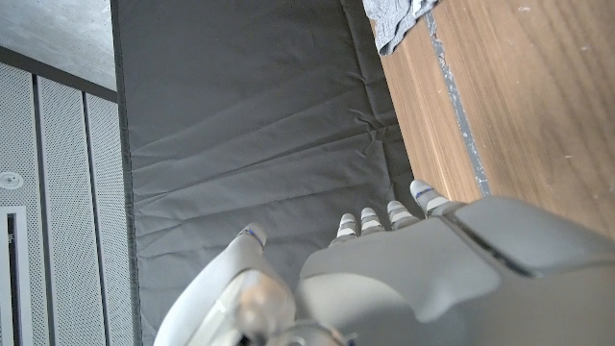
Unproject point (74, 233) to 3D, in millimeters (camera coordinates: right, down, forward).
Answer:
(-1240, 244, 1130)

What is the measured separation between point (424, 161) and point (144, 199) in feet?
2.516

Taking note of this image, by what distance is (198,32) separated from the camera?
2.149 feet

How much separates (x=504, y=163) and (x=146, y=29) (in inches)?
39.88

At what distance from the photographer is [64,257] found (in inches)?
42.71

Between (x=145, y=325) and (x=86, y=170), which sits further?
(x=86, y=170)

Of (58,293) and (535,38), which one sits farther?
(58,293)

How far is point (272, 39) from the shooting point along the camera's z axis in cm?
57.9

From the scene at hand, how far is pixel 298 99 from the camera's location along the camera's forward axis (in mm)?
548

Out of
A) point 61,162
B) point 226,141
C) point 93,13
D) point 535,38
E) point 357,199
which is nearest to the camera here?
point 535,38

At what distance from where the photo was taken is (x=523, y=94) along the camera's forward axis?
0.139 meters

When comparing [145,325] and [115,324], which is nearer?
[145,325]

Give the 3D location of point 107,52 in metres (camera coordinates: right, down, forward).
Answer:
(-1.078, -0.644, 1.142)

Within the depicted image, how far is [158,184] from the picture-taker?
647 millimetres

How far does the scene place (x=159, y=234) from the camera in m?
0.631

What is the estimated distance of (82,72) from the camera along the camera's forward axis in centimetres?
122.0

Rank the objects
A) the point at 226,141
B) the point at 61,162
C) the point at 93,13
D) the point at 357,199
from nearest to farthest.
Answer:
the point at 357,199 < the point at 226,141 < the point at 93,13 < the point at 61,162

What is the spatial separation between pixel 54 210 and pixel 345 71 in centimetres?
154.8

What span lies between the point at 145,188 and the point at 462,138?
2.615ft

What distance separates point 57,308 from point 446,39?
1.731 meters

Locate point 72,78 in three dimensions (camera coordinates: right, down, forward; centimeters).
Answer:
(-136.1, -55.6, 123.1)

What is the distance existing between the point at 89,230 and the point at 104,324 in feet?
1.583

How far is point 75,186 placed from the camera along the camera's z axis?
1169mm
